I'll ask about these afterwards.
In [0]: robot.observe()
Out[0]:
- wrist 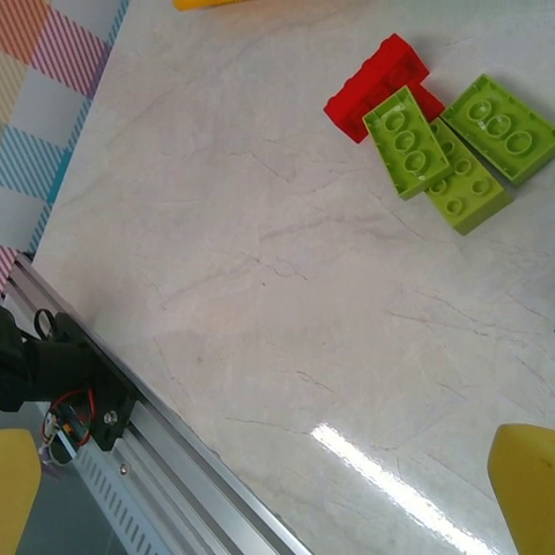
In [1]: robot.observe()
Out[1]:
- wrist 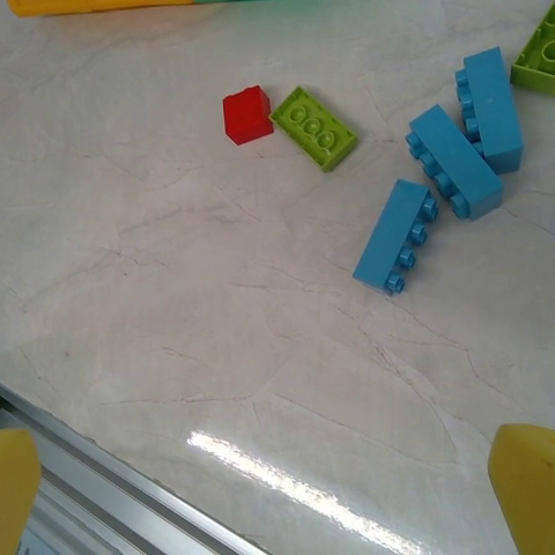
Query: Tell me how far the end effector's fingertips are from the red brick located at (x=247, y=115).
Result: about 28.8 centimetres
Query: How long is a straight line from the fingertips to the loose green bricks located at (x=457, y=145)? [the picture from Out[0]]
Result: about 22.9 centimetres
